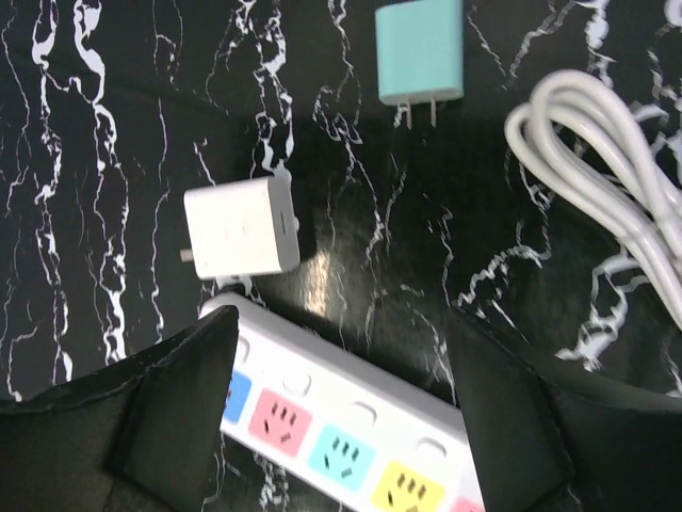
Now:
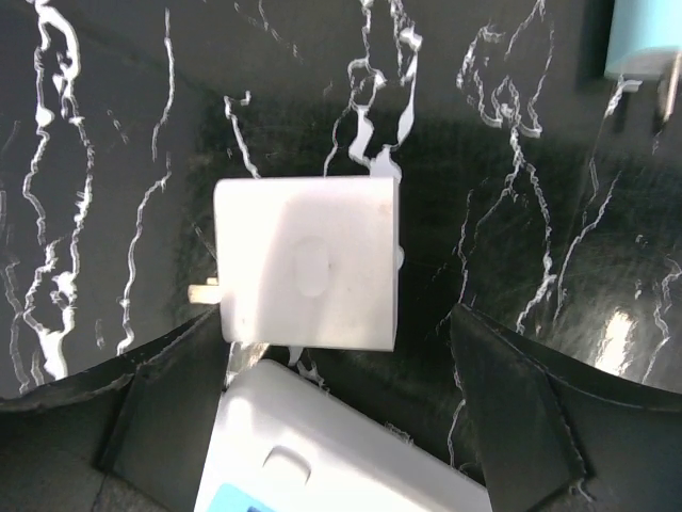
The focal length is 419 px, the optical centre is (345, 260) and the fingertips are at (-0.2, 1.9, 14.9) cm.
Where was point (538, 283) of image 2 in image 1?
[374, 229]
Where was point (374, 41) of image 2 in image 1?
[267, 101]
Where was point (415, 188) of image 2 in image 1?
[300, 181]
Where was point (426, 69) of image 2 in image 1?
[296, 113]
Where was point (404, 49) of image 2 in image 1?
[283, 104]
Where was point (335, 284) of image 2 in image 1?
[248, 239]
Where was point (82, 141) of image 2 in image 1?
[122, 177]
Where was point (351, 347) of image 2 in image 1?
[262, 272]
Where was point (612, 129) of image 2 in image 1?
[401, 133]
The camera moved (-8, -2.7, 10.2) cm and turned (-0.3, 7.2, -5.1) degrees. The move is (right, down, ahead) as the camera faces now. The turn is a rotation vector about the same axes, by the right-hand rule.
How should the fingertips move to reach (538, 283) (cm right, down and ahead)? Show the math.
In image 1: (374, 229)
Lens distortion: small
With the camera's turn undone = (374, 229) rotated by (0.3, -7.2, 5.1) degrees = (324, 227)
Shift in x = 324 - 538 = -214 px
Pixels from centre = 324 - 345 = -21 px
Depth = (focal length * move right - pixels from centre * move ahead) / shift = (419 * (-8) - (-21) * 10.2) / (-214) = (-3352 - (-214.2)) / (-214) = -3137.8 / (-214) = 14.7 cm
Right of the camera = (x - centre x) * depth / focal length = (538 - 345) * 14.7 / 419 = 6.8 cm
Down from the camera = (y - centre y) * depth / focal length = (283 - 260) * 14.7 / 419 = 0.8 cm
Offset = (right, down, depth) - fingertips = (6.8, 0.8, 14.7) - (-0.2, 1.9, 14.9) = (7.0, -1.1, -0.2) cm
Is that point where the fingertips would close? no
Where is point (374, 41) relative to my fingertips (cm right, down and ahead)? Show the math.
In image 1: (267, 101)
Lens distortion: small
With the camera's turn undone = (267, 101) rotated by (0.3, -7.2, 5.1) degrees = (226, 85)
Shift in x = 226 - 374 = -148 px
Pixels from centre = 226 - 345 = -119 px
Depth = (focal length * move right - pixels from centre * move ahead) / shift = (419 * (-8) - (-119) * 10.2) / (-148) = (-3352 - (-1213.8)) / (-148) = -2138.2 / (-148) = 14.4 cm
Right of the camera = (x - centre x) * depth / focal length = (374 - 345) * 14.4 / 419 = 1.0 cm
Down from the camera = (y - centre y) * depth / focal length = (41 - 260) * 14.4 / 419 = -7.5 cm
Offset = (right, down, depth) - fingertips = (1.0, -7.5, 14.4) - (-0.2, 1.9, 14.9) = (1.2, -9.4, -0.5) cm
Is that point where the fingertips would close? no
